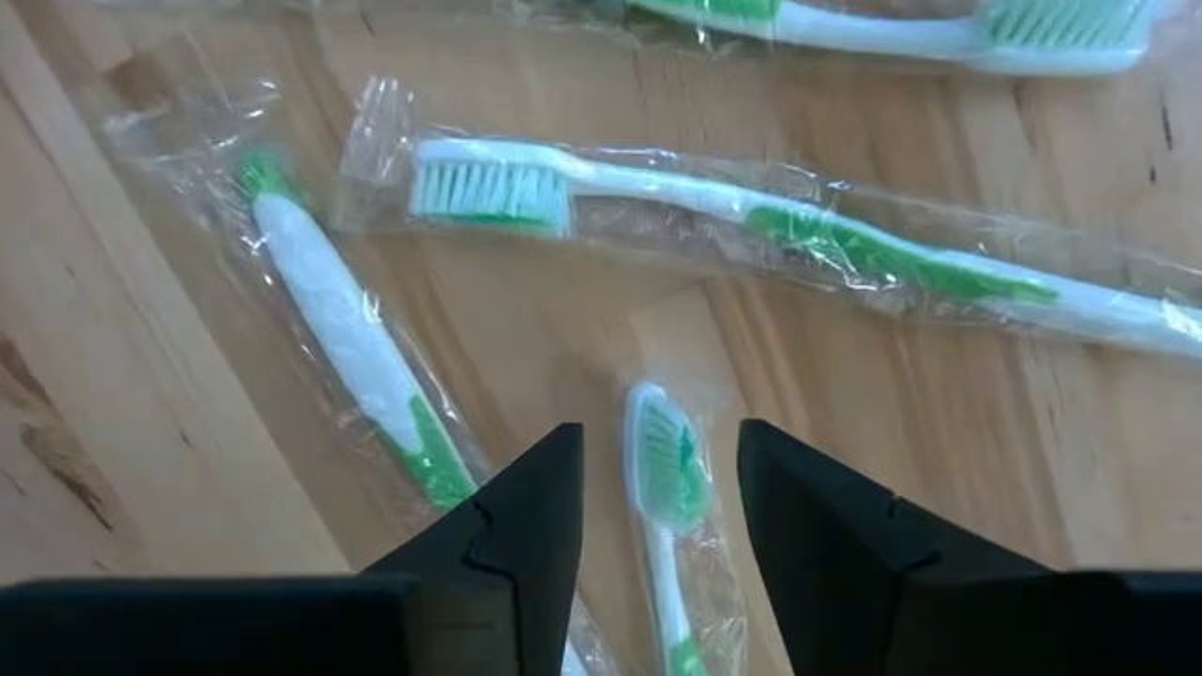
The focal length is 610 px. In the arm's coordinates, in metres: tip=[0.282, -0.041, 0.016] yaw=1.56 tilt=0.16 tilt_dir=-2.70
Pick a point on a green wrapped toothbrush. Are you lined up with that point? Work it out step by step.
Green wrapped toothbrush: pixel (662, 492)
Where the gripper would land: (669, 404)
Error right in the picture ≈ -0.002 m
Error up in the picture ≈ -0.021 m
Picture right, in the arm's axes = (cos(yaw), sin(yaw)) = (cos(1.56), sin(1.56)) = (0.011, 1.000)
Picture up, in the arm's axes = (-sin(yaw), cos(yaw)) = (-1.000, 0.011)
Move = error right × picture right + error up × picture up = -0.002 × (0.011, 1.000) + (-0.021) × (-1.000, 0.011) = (0.021, -0.002) m
Goal = tip + move = (0.282, -0.041) + (0.021, -0.002) = (0.303, -0.043) m
Length of the move = √(0.021² + (-0.002)²) = 0.021 m
Lined up (within 0.02 m)? 0.021 ≥ 0.02, so no
